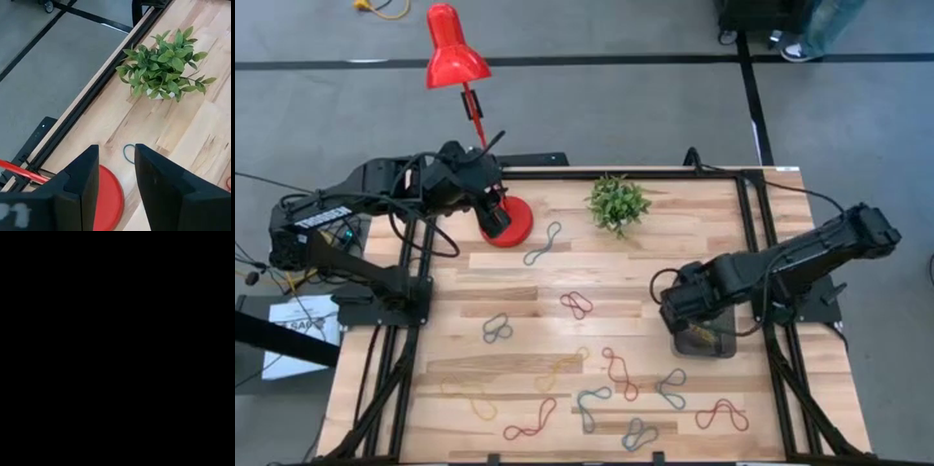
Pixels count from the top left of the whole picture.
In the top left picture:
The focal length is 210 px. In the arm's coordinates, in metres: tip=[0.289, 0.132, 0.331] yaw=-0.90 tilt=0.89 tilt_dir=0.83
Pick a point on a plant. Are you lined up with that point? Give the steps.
Plant: pixel (162, 64)
Going straight down, the gripper lands at: (139, 215)
Error right in the picture ≈ 0.072 m
Error up in the picture ≈ 0.243 m
Picture right, in the arm's axes = (cos(yaw), sin(yaw)) = (cos(-0.90), sin(-0.90)) = (0.622, -0.783)
Picture up, in the arm's axes = (-sin(yaw), cos(yaw)) = (0.783, 0.622)
Move = error right · picture right + error up · picture up = 0.072 · (0.622, -0.783) + 0.243 · (0.783, 0.622) = (0.235, 0.095) m
Target = tip + move = (0.289, 0.132) + (0.235, 0.095) = (0.524, 0.227) m
Distance to move = √(0.235² + 0.095²) = 0.253 m
Lined up (within 0.02 m)? 0.253 ≥ 0.02, so no
